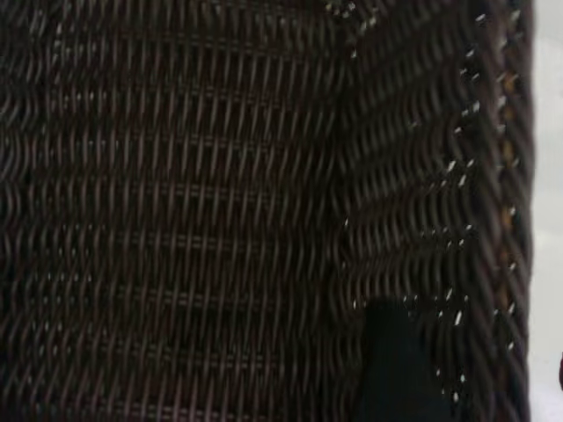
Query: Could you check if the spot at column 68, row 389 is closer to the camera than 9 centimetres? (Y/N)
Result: N
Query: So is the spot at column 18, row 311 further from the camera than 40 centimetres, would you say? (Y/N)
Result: N
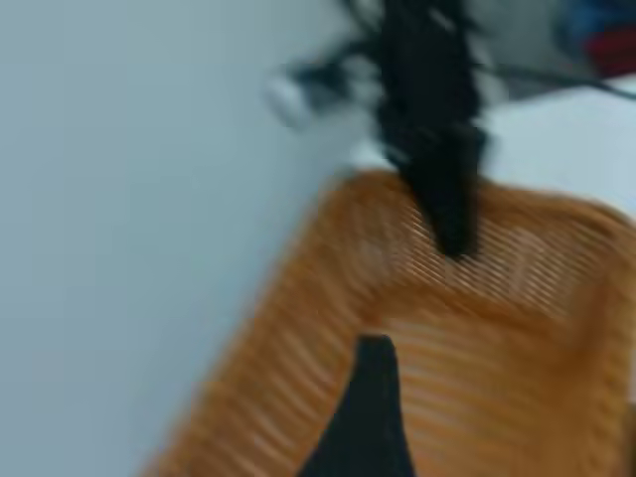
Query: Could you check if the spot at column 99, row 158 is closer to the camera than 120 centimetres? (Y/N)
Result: Y
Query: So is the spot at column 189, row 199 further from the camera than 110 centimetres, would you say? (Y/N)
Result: N
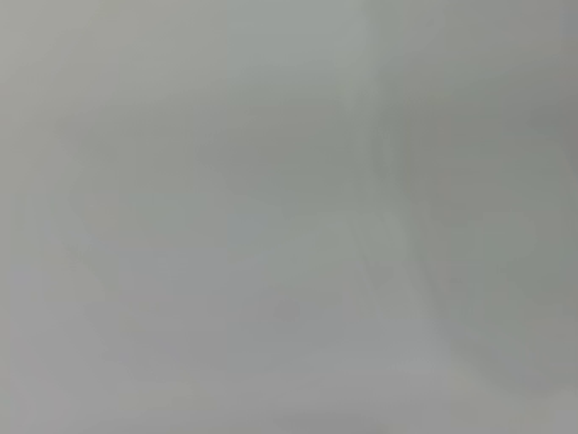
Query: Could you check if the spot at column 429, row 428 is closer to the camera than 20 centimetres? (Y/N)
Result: N
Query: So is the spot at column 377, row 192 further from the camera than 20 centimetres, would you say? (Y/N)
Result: Y
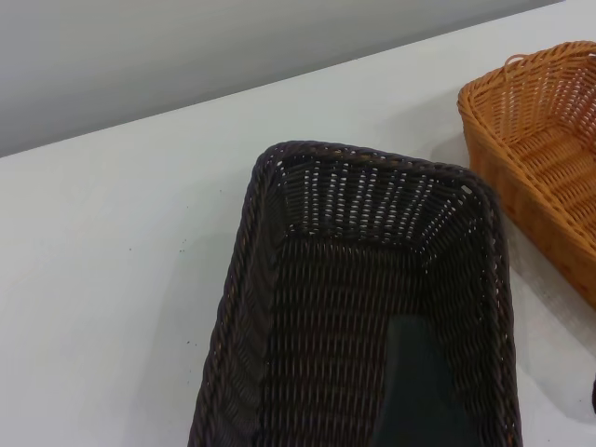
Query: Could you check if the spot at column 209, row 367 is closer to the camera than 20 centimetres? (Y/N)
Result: N
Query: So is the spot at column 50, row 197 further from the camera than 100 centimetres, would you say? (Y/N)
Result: N
